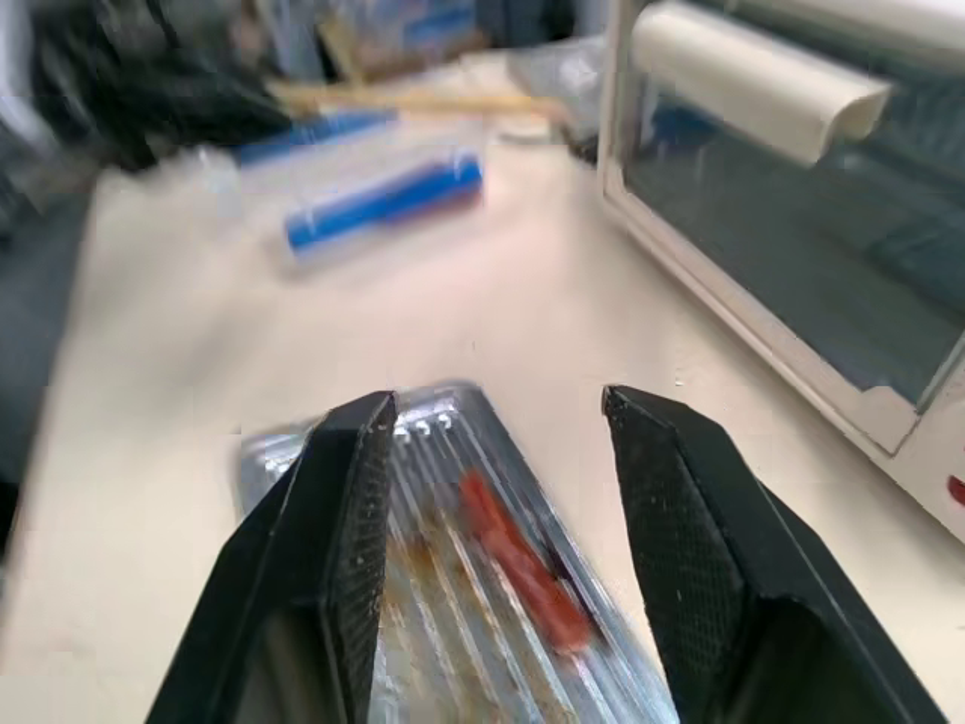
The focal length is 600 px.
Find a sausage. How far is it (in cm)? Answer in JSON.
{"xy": [564, 625], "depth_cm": 24.0}
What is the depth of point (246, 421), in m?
0.335
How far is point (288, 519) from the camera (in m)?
0.065
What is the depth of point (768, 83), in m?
0.233
